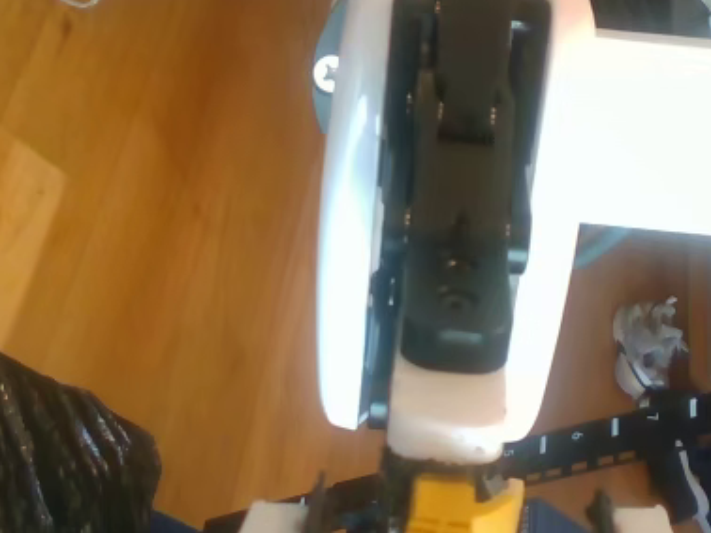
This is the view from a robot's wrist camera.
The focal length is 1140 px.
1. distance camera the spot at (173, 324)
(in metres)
About 2.03 m
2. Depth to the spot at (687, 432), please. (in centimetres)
About 57 cm
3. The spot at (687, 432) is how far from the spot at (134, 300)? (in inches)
About 59 in
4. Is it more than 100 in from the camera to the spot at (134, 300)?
No
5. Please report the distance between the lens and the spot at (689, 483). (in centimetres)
About 267 cm
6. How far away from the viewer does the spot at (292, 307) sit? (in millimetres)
About 2280 mm
